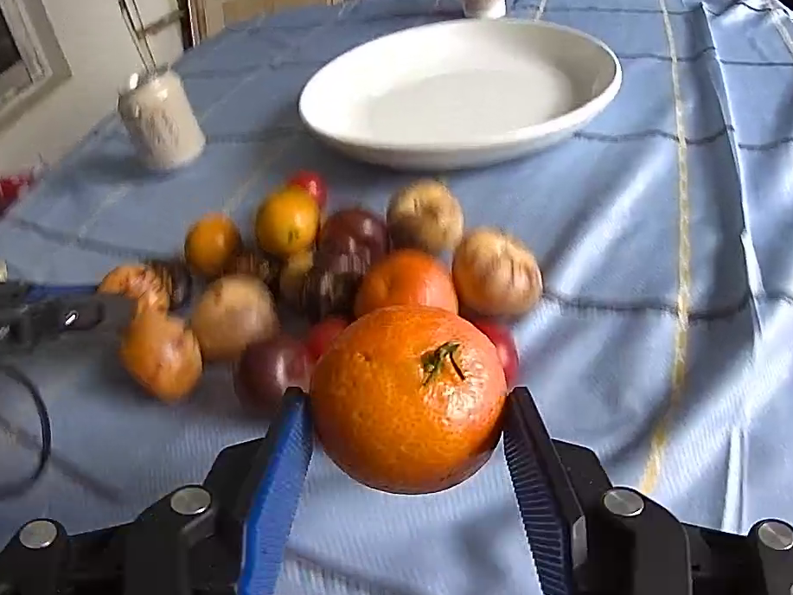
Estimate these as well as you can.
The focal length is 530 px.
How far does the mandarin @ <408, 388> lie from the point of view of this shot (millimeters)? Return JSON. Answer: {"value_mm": 104}
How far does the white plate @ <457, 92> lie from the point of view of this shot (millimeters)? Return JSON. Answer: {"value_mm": 437}
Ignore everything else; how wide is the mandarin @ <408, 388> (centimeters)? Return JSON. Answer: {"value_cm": 4.1}
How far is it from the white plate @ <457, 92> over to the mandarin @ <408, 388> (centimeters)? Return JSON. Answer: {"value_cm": 37.7}
